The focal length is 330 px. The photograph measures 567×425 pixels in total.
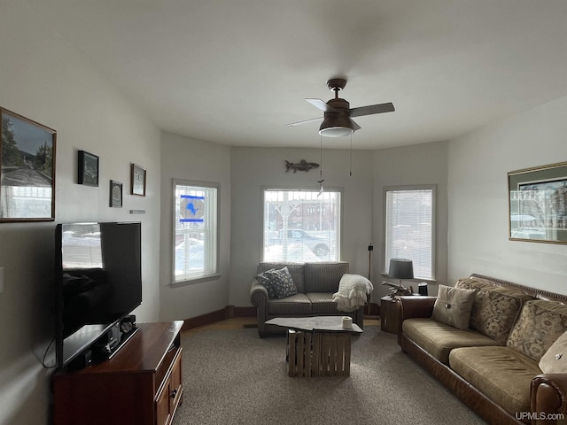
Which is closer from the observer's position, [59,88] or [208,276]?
[59,88]

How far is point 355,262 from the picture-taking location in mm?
5336

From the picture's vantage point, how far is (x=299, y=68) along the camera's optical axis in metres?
2.44

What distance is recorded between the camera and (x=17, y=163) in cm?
160

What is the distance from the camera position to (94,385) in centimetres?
187

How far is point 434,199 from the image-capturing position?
4.82 meters

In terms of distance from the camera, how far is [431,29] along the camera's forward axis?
192cm

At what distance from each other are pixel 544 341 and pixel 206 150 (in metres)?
4.33

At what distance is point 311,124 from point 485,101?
178cm

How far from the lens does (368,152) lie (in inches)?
213

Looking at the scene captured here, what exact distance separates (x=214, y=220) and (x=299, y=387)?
2.69 metres

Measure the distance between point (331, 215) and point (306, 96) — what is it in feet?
8.82

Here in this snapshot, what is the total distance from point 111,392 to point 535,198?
3.97 metres

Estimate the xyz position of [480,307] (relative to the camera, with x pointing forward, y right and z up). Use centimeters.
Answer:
(331, 200, -97)

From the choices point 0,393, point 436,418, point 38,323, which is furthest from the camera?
point 436,418

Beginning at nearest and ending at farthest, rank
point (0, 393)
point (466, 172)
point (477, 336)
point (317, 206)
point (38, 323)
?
point (0, 393) → point (38, 323) → point (477, 336) → point (466, 172) → point (317, 206)

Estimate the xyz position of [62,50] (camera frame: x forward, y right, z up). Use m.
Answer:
(2.04, -1.38, 1.02)

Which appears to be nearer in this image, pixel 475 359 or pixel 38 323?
pixel 38 323

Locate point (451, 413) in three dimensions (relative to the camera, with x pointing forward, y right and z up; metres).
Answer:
(2.60, 1.33, -1.60)

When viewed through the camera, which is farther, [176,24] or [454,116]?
[454,116]

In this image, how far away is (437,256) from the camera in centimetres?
479

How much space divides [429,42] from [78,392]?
2.97m

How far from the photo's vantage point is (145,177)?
3613 millimetres
